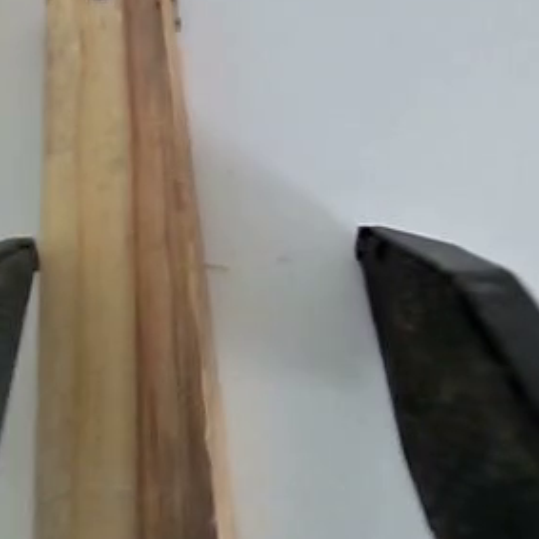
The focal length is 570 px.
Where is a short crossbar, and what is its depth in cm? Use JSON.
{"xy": [124, 309], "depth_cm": 9.4}
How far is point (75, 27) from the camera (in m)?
0.120
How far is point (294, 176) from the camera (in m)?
0.110
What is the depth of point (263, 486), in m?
0.091
